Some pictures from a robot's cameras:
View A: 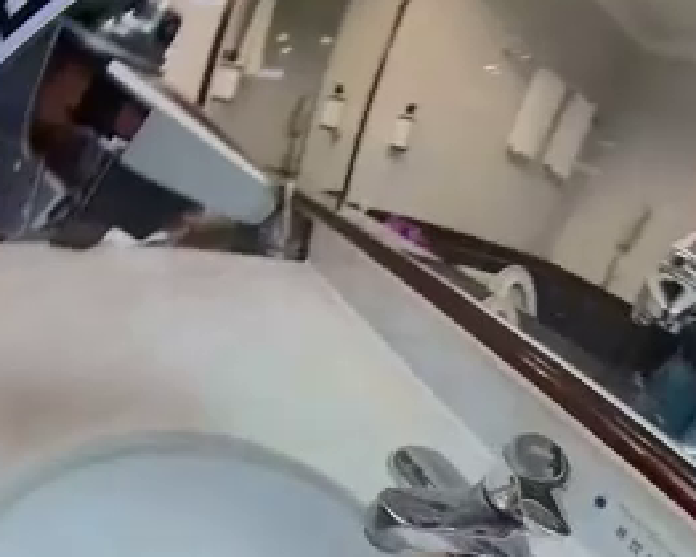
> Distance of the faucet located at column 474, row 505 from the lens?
~0.21 meters
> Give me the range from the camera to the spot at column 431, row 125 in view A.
~1.57 meters
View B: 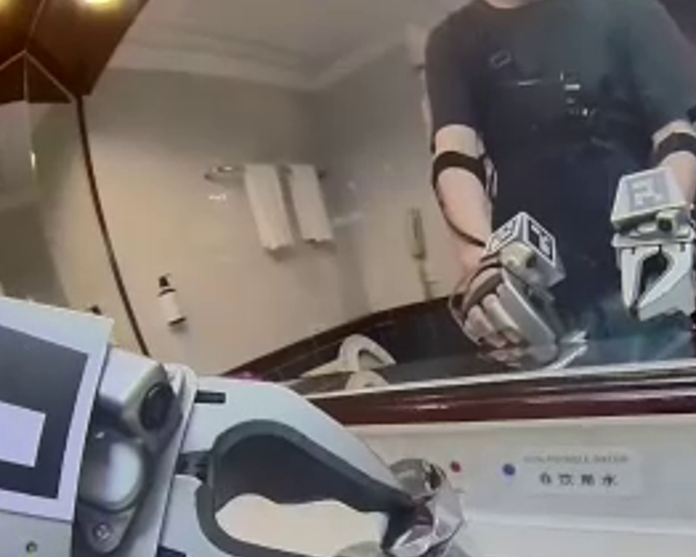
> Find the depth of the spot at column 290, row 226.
~1.94 meters
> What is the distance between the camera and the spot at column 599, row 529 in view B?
~0.22 meters
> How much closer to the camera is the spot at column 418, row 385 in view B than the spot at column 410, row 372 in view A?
0.19 meters
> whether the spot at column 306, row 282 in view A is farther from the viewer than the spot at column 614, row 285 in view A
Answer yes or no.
No
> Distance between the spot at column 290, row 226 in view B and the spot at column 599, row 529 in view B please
~1.82 meters
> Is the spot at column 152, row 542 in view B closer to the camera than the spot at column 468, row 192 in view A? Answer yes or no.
Yes
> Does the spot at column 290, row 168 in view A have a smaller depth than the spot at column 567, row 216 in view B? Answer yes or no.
No
